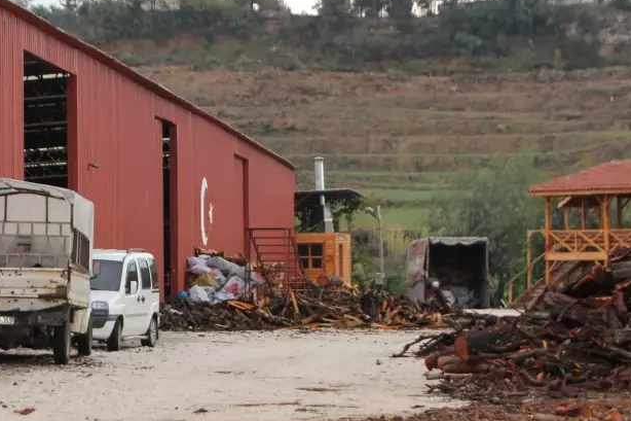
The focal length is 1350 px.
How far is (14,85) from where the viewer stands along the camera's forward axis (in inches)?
1060

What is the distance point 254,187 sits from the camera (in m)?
54.3

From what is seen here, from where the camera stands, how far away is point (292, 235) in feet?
169

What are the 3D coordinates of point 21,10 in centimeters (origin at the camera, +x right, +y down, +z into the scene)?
(-600, -406, 2717)

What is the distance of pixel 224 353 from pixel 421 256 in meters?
23.5

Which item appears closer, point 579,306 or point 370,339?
point 579,306

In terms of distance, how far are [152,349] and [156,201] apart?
42.2ft

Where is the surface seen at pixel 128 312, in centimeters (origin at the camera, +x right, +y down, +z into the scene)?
(-351, 191, 2537)

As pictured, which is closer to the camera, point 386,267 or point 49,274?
point 49,274

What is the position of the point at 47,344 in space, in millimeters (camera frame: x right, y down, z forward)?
(-4105, 2052, 20652)

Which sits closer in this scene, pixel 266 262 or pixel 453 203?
pixel 266 262

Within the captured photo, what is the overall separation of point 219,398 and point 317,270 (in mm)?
37716

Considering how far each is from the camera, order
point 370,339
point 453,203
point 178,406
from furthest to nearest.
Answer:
point 453,203 → point 370,339 → point 178,406

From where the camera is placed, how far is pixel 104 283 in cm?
2486

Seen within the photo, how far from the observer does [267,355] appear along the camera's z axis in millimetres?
24607

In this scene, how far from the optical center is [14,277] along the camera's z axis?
64.6ft

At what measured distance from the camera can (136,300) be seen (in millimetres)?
25818

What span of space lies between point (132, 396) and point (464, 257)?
112ft

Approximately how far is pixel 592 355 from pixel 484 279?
107 feet

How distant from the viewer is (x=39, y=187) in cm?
2292

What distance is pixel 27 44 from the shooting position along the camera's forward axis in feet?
90.8

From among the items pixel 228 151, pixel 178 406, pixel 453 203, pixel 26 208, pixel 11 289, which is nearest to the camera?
pixel 178 406

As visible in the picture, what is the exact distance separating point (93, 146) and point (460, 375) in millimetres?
16759
